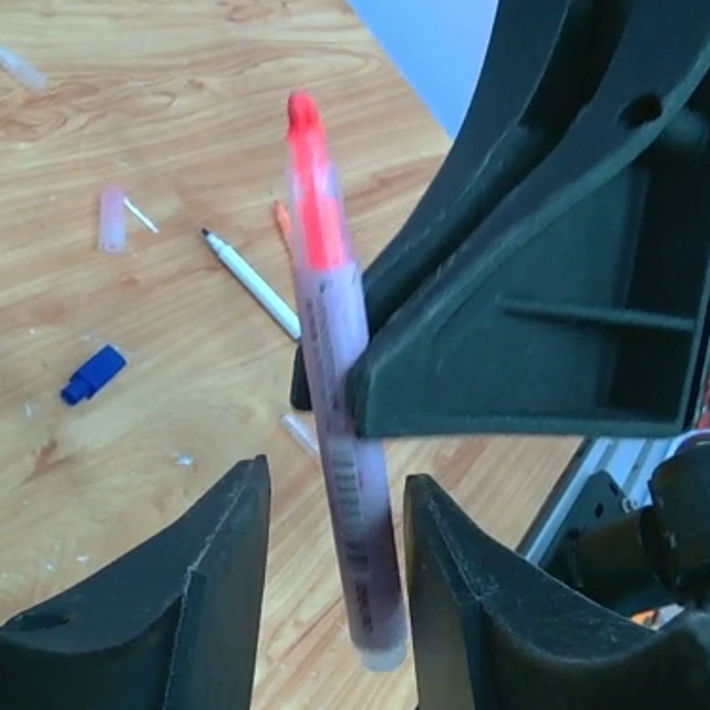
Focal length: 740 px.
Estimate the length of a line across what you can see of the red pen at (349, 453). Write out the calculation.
Actual size ≈ 10.1 cm
Edges: (302, 92), (378, 668)
Apparent size = √((378 - 302)² + (668 - 92)²) = 581 px
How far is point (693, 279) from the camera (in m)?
0.149
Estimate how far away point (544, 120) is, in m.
0.159
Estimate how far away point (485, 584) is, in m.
0.088
